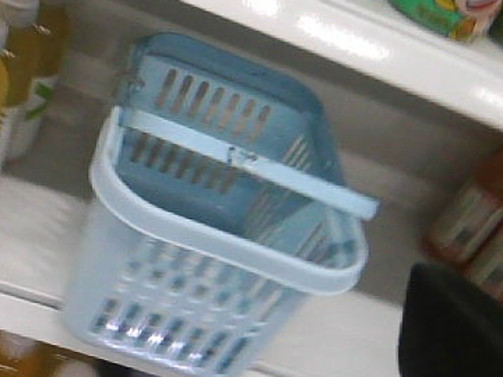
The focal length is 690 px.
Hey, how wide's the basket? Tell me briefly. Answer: Measured across, the basket comes to 19.1 cm.
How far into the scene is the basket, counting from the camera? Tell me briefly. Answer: From the viewpoint of this photo, the basket is 70.8 cm away.
